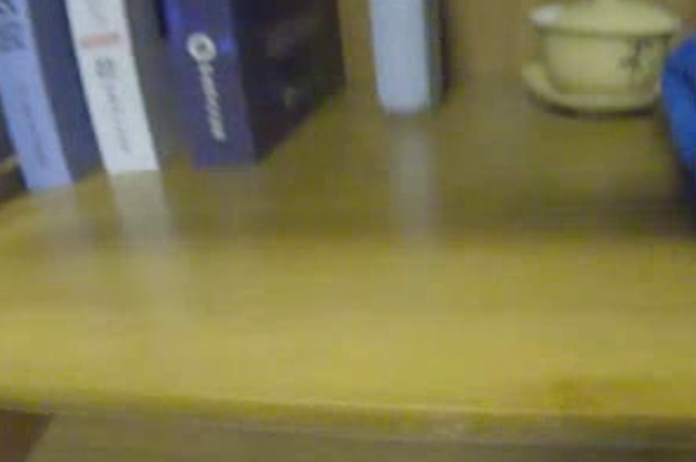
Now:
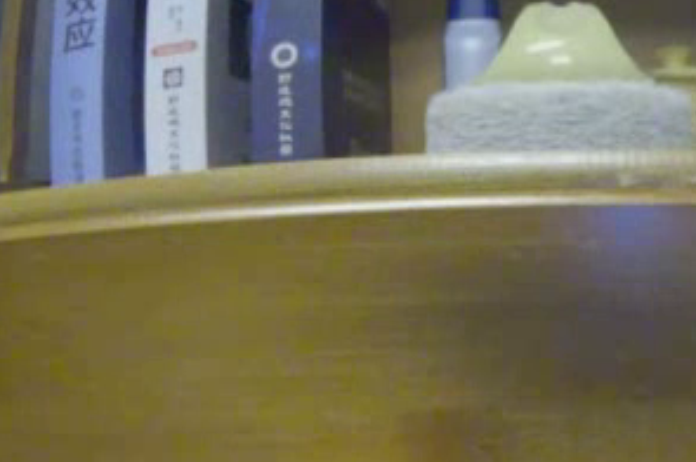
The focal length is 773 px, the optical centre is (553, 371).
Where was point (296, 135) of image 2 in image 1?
[224, 122]
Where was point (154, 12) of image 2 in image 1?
[73, 6]
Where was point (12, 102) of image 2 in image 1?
out of view
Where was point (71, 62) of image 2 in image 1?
[9, 62]
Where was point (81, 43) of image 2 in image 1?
[13, 44]
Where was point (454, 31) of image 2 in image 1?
out of view
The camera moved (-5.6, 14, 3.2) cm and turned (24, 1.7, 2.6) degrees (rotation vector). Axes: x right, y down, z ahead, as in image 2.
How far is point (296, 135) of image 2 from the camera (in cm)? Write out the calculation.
In image 1: (224, 122)
Lens distortion: too large to triangulate
Depth ≈ 32.2 cm
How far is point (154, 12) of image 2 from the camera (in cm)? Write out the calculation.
In image 1: (73, 6)
Lens distortion: too large to triangulate
Depth ≈ 30.5 cm
